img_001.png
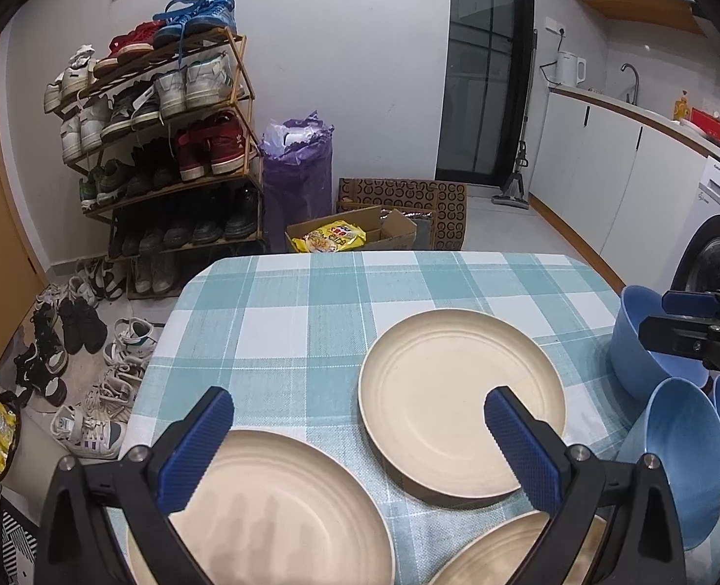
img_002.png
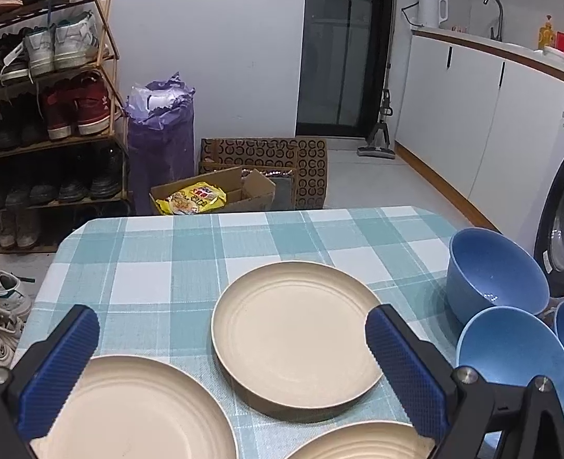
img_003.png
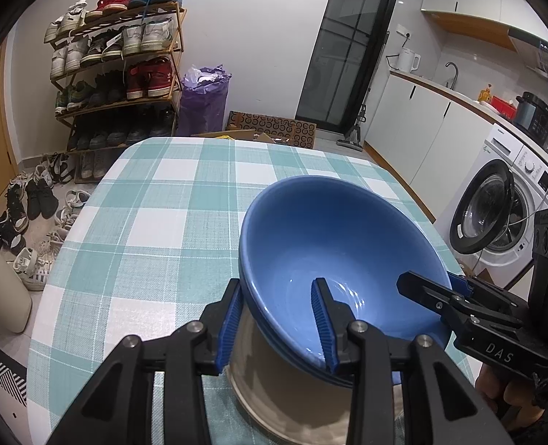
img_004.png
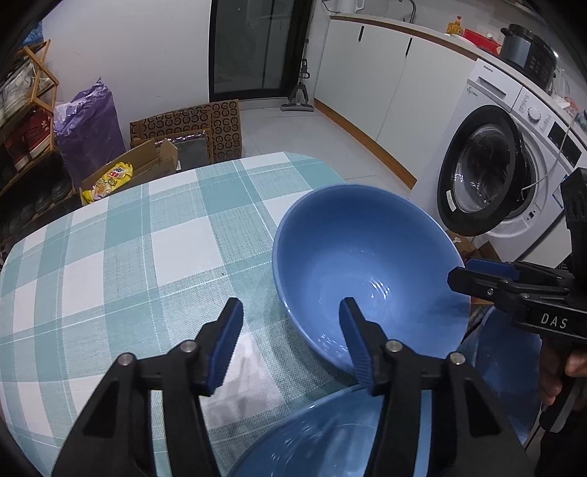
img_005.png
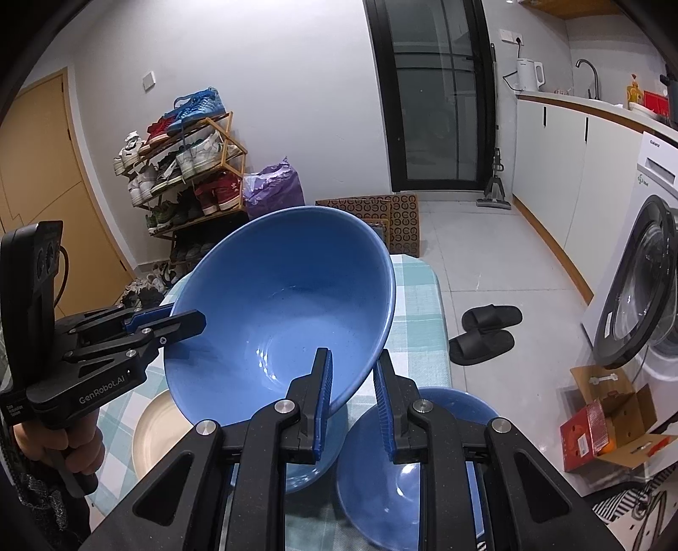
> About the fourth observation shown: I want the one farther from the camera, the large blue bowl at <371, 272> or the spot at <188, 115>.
spot at <188, 115>
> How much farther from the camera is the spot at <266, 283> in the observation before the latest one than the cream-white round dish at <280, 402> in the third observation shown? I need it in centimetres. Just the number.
8.6
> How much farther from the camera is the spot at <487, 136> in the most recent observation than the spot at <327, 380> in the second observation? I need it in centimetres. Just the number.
107.0
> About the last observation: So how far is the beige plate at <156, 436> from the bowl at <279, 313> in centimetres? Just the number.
33.8
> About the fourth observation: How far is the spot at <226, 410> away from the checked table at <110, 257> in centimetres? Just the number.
21.7
